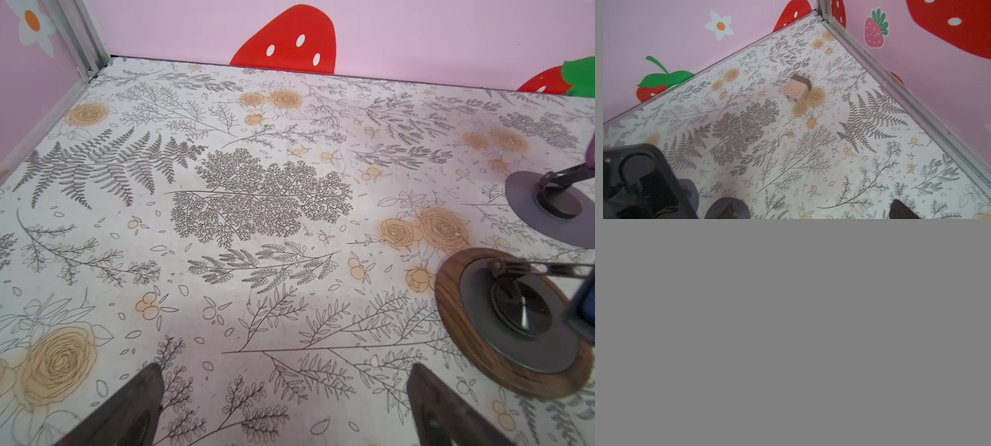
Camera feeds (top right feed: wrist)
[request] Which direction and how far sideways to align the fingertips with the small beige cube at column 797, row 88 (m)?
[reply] left 0.028 meters
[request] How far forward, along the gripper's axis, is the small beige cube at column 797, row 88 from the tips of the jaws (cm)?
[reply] 23.4 centimeters
